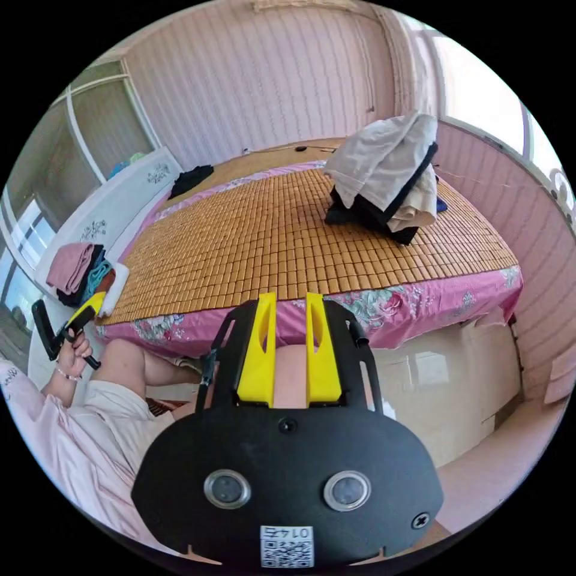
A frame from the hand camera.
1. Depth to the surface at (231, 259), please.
0.461 m.
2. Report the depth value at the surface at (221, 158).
1.344 m.
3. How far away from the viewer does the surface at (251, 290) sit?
0.387 m.
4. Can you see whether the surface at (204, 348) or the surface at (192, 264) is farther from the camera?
The surface at (192, 264).
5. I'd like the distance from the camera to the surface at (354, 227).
0.433 m.
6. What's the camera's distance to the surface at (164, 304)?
0.430 m.
